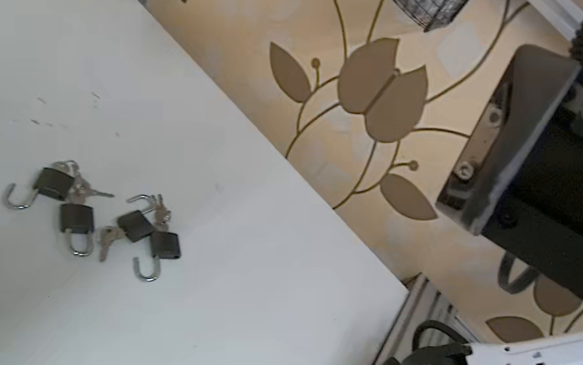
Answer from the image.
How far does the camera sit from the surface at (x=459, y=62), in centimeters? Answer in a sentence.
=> In camera coordinates, the surface at (x=459, y=62) has a depth of 65.0 cm.
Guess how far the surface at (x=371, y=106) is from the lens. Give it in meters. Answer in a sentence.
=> Seen from the camera, the surface at (x=371, y=106) lies at a depth of 0.737 m.
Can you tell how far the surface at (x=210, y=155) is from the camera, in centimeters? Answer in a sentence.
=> Along the camera's viewing axis, the surface at (x=210, y=155) is 66.3 cm out.
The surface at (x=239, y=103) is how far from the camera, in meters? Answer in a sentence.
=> Relative to the camera, the surface at (x=239, y=103) sits at a depth of 0.868 m.
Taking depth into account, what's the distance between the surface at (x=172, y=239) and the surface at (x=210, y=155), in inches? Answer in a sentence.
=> The distance of the surface at (x=172, y=239) from the surface at (x=210, y=155) is about 6.9 in.
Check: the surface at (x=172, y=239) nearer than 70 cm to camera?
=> yes
